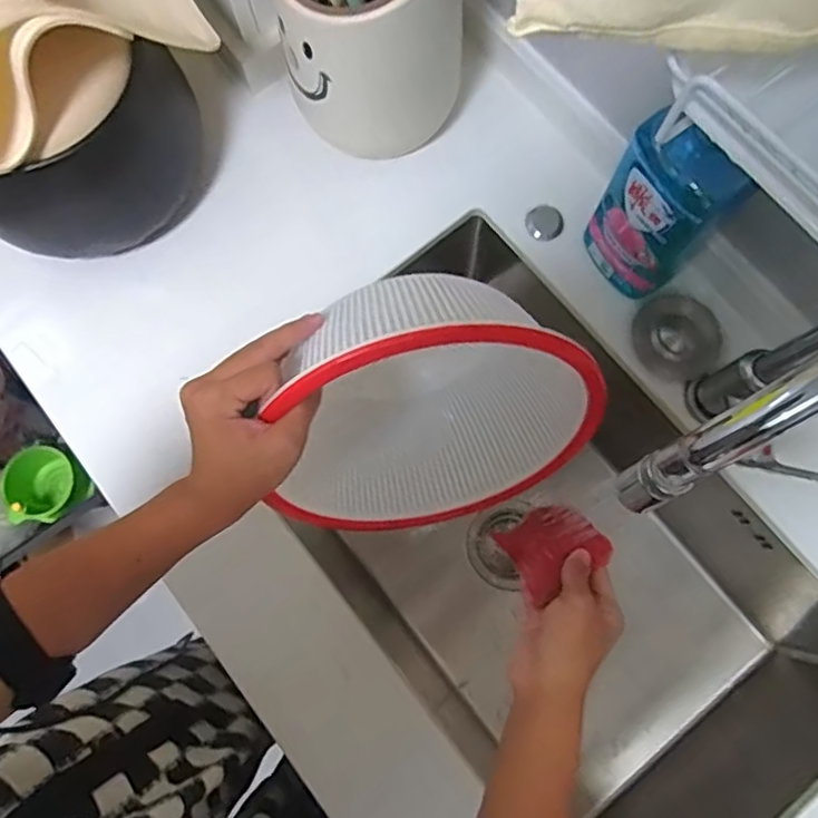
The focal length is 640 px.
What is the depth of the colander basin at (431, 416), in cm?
51.9
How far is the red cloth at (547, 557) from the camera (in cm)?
51.8
